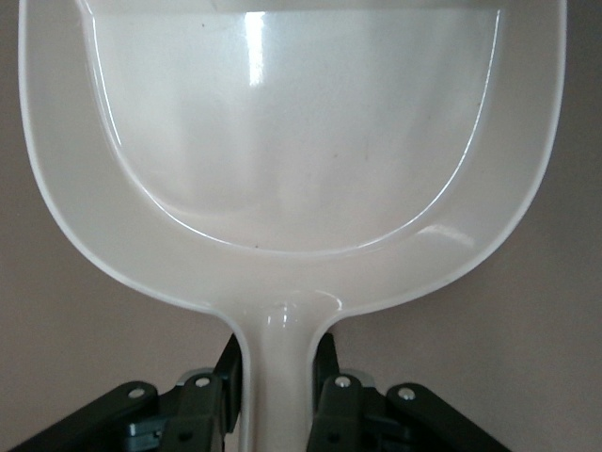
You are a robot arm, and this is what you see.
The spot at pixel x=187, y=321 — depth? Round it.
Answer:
21 cm
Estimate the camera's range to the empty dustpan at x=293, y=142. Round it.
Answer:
20 cm
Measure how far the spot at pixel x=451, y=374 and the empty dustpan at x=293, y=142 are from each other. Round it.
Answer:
16 cm
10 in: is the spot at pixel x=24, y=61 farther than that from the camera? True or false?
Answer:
false
